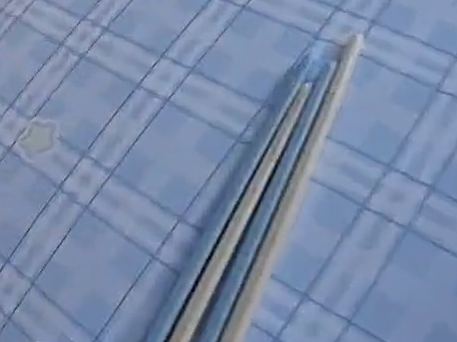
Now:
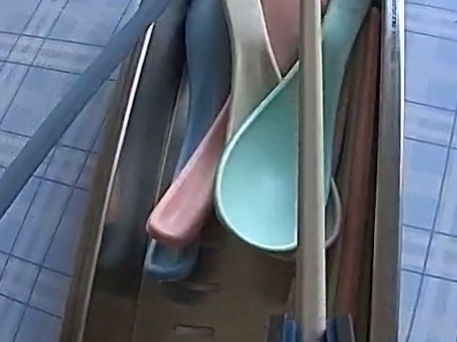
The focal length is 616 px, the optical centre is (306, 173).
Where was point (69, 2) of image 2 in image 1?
out of view
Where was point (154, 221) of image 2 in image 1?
out of view
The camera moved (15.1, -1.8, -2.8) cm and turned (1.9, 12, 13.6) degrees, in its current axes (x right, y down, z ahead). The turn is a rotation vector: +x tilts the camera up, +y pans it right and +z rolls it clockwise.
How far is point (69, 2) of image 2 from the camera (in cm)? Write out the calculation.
In image 1: out of view, so can't triangulate
Depth ≈ 27.8 cm
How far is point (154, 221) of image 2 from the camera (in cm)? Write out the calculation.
In image 1: out of view, so can't triangulate
Depth ≈ 19.6 cm
